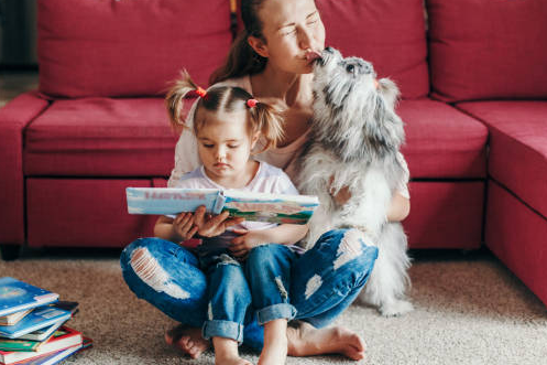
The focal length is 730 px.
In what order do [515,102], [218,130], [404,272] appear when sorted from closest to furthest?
1. [218,130]
2. [404,272]
3. [515,102]

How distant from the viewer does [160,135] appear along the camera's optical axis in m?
2.23

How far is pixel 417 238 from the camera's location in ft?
7.53

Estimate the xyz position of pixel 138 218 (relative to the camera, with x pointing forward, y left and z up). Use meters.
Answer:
(2.29, 0.42, -0.11)

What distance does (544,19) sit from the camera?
2674mm

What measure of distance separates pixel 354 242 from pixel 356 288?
4.2 inches

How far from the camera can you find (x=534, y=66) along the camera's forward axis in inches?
104

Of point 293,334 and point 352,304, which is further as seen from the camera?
point 352,304

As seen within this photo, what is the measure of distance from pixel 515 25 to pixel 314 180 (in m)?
1.33

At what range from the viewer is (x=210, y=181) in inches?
66.1

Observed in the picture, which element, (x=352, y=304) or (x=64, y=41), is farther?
(x=64, y=41)

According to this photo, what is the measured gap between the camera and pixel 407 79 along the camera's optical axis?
268 cm

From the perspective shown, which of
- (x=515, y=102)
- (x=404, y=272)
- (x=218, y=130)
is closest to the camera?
(x=218, y=130)

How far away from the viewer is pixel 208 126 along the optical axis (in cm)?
159

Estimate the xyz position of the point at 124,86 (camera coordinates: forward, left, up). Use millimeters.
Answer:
(2654, 540, 348)

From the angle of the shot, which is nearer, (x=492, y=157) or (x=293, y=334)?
(x=293, y=334)

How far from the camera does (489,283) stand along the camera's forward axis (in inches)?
84.4

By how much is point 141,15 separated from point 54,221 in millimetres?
847

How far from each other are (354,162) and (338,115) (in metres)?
0.13

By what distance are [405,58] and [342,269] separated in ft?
4.33

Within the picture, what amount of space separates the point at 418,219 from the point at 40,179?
1.18 metres

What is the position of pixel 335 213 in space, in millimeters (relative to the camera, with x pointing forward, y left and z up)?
(1775, -150, -75)

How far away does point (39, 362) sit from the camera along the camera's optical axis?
5.13 ft
